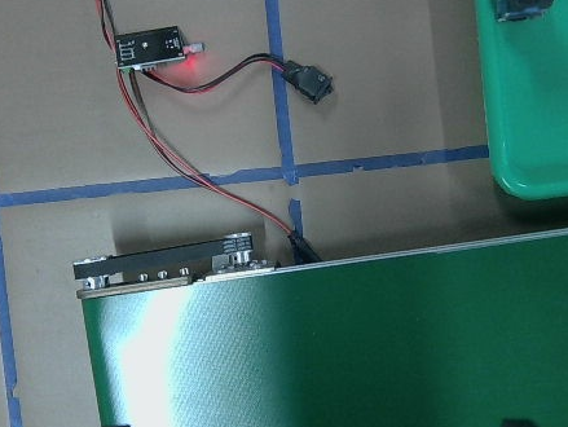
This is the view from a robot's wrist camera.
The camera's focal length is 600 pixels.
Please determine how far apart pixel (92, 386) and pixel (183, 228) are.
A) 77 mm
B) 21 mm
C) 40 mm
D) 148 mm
D
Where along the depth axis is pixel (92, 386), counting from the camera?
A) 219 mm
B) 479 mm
B
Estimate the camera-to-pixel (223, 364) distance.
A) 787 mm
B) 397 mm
B
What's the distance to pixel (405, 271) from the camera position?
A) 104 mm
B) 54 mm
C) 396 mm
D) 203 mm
C
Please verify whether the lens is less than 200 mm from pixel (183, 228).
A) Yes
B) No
B
